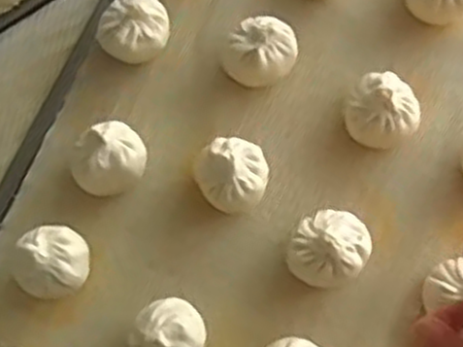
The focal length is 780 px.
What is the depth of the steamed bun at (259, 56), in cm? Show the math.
Edge pixels: (221, 52), (298, 52)
Real span ≈ 6.0 cm
Apparent span = 298 - 221 = 77 px
Depth = focal length × real span / apparent span = 780 × 6.0 / 77 = 60.8 cm
